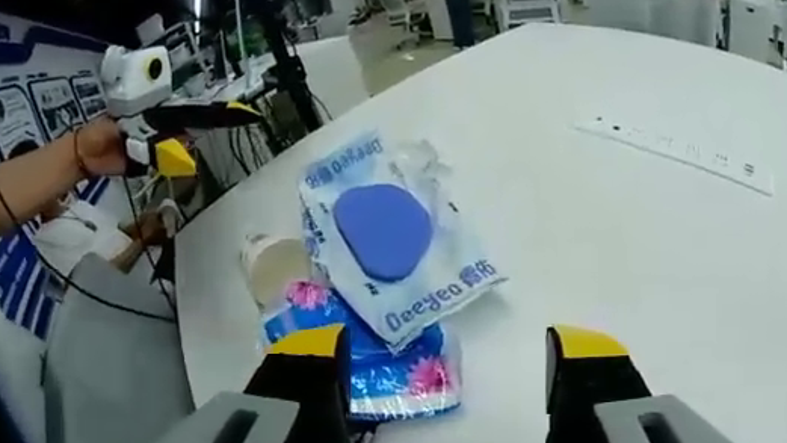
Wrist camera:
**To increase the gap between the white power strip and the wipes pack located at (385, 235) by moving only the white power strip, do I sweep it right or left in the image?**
Right.

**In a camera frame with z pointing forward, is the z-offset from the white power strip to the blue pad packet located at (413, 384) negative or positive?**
Negative.

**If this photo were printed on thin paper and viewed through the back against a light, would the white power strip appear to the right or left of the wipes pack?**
Left.

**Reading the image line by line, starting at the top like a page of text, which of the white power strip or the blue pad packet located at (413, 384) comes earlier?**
The white power strip.

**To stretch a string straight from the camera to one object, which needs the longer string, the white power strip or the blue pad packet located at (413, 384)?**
The white power strip.

